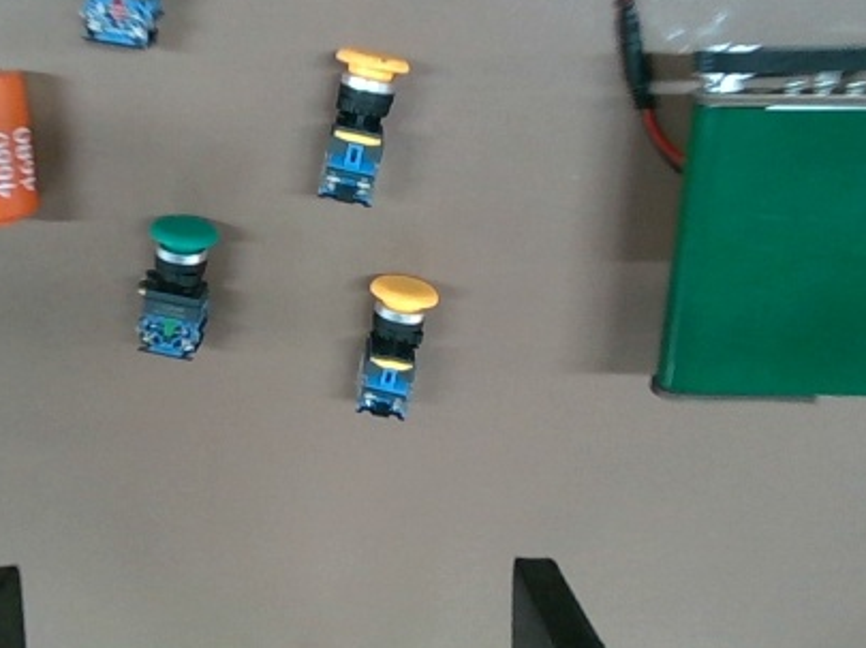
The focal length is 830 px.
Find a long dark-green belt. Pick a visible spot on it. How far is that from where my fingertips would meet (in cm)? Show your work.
Where the fingertips would meet: at (273, 581), depth: about 16.4 cm
Long dark-green belt: at (832, 249), depth: about 39.7 cm
Ahead = object depth - fingertip depth = 39.7 - 16.4 = 23.3 cm
Right of the fingertips: about 25.6 cm
Down from the fingertips: about -7.1 cm
Distance = sqrt(ahead^2 + right^2 + down^2) = sqrt(23.3^2 + 25.6^2 + (-7.1)^2) = 35.3 cm
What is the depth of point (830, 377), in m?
0.42
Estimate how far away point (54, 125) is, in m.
0.47
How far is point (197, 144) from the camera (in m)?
0.47
